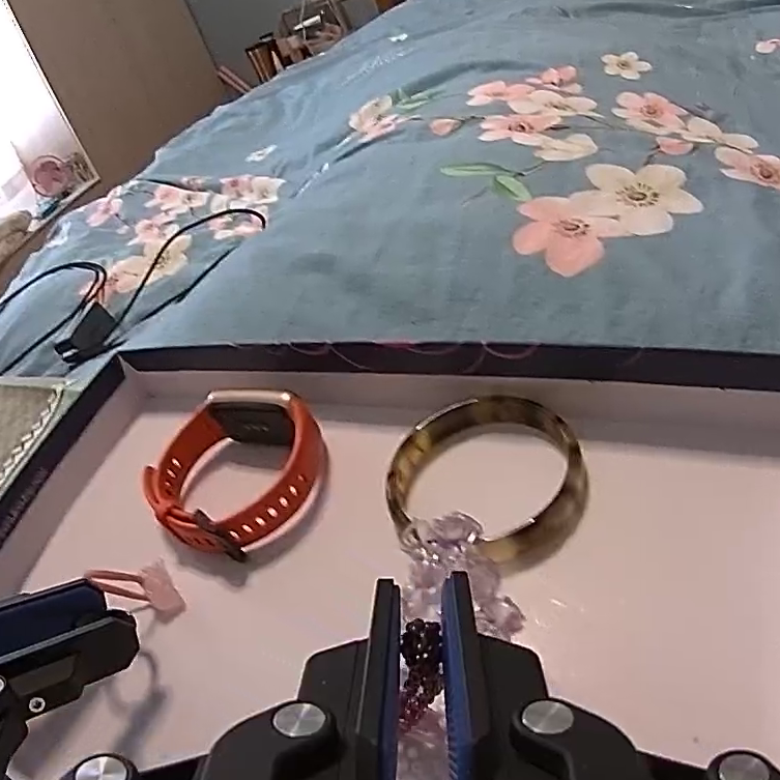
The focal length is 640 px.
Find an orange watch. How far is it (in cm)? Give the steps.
Location: (235, 413)
Edge pixels: (179, 540), (299, 398)
Apparent span = √((299 - 179)² + (540 - 398)²) = 186 px
Real span ≈ 6.5 cm
Distance from the camera = focal length · real span / apparent span = 640 · 6.5 / 186 = 22.4 cm
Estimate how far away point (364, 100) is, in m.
0.80
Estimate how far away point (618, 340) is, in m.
0.34
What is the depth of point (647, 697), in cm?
14.1
